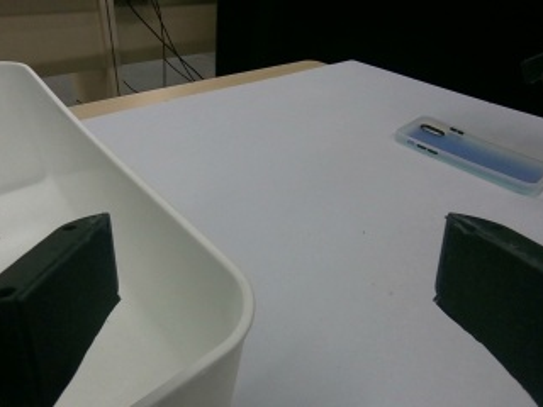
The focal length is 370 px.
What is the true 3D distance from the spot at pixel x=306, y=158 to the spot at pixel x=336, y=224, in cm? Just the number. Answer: 10.5
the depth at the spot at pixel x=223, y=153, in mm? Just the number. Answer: 370
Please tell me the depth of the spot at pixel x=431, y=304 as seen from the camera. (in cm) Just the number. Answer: 24.0
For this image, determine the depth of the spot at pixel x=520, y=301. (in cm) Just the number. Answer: 7.7
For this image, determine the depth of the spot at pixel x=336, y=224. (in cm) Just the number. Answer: 29.7
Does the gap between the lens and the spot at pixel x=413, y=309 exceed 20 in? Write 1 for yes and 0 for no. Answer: 0
